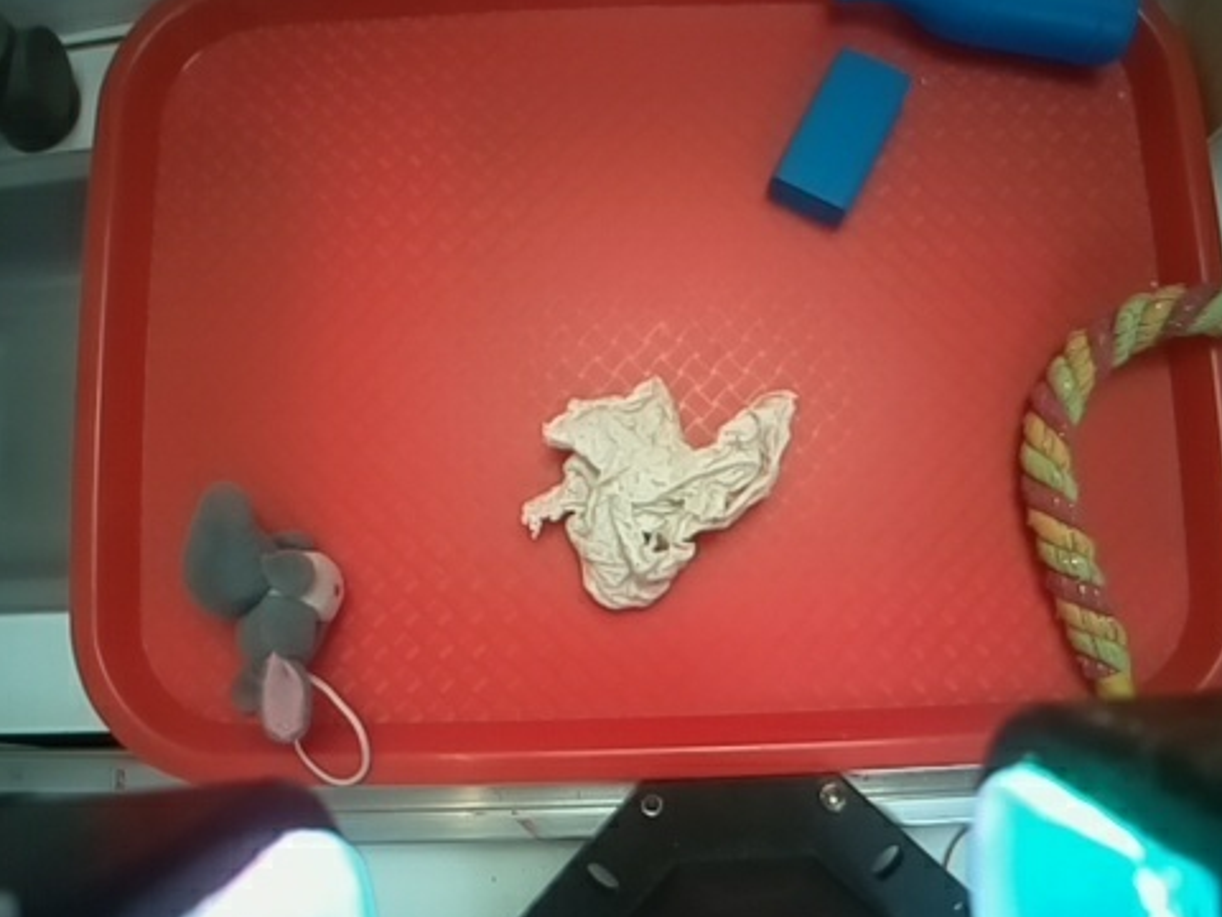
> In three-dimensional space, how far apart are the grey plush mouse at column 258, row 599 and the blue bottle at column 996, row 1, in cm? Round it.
33 cm
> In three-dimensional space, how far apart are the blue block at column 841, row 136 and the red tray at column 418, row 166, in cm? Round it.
16 cm
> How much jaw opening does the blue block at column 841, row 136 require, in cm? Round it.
3 cm
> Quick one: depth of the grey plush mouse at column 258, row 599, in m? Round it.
0.28 m
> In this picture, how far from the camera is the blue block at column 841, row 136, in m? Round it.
0.30 m
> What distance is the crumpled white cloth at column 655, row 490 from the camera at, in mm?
275 mm
